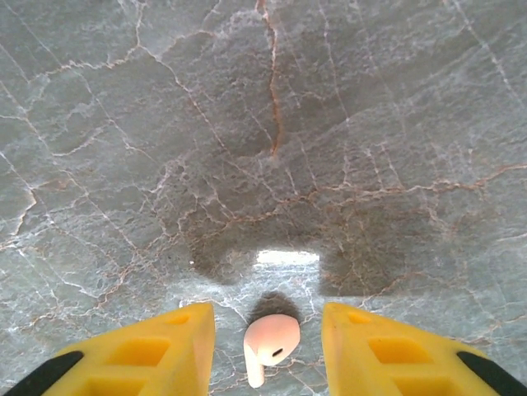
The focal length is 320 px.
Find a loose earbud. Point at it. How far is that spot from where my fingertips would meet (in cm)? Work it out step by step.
Where the fingertips would meet: at (268, 316), depth ≈ 9.3 cm
Loose earbud: at (270, 337), depth ≈ 10.0 cm
Ahead = object depth - fingertip depth = 10.0 - 9.3 = 0.7 cm
Right of the fingertips ≈ 0.1 cm
Down from the fingertips ≈ 0.9 cm
Distance = sqrt(ahead^2 + right^2 + down^2) = sqrt(0.7^2 + 0.1^2 + 0.9^2) = 1.1 cm
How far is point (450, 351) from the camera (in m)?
0.06
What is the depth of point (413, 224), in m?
0.09
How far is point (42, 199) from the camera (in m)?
0.10
